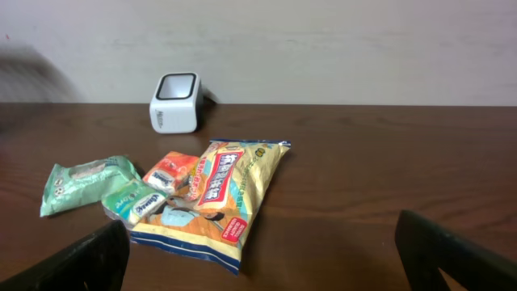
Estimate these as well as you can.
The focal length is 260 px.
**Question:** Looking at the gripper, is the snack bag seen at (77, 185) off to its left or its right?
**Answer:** Left

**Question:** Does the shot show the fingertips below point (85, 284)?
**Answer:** No

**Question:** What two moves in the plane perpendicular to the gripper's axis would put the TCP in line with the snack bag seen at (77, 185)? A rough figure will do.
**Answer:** 228 mm left, 113 mm down

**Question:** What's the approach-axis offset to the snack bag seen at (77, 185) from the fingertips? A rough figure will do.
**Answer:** 205 mm

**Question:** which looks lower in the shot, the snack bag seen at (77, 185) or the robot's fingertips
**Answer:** The robot's fingertips

